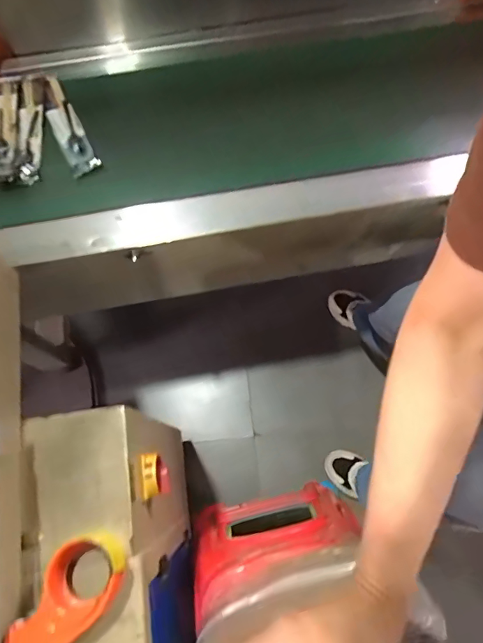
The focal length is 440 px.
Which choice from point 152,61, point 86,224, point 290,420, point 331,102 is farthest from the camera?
point 290,420

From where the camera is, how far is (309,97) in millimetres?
1067

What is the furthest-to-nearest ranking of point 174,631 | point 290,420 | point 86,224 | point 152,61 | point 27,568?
1. point 290,420
2. point 174,631
3. point 152,61
4. point 86,224
5. point 27,568

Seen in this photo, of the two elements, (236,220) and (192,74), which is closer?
(236,220)

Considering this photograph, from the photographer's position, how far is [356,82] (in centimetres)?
103.7

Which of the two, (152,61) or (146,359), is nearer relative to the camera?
(152,61)

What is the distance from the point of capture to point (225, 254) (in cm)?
79.1

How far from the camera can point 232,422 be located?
4.078 ft

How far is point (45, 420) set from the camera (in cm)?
63.1

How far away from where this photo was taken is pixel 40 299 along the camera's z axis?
800 mm

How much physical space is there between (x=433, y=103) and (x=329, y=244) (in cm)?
64.6

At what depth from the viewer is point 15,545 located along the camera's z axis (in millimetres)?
560

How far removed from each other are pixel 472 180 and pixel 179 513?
0.955 m

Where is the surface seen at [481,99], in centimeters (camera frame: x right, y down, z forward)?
(63.4, -58.8, 115.7)

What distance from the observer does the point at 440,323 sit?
319mm

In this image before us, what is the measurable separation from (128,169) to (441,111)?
2.788ft

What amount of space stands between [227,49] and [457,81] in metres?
0.634

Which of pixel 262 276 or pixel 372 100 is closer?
pixel 262 276

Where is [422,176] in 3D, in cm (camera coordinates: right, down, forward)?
(31.8, -25.4, 76.8)

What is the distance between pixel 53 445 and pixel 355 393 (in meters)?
0.894

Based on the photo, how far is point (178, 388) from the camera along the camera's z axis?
1.297m

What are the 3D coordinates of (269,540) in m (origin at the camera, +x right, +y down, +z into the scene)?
(0.046, 0.365, 0.729)

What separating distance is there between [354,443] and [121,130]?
1.013 m
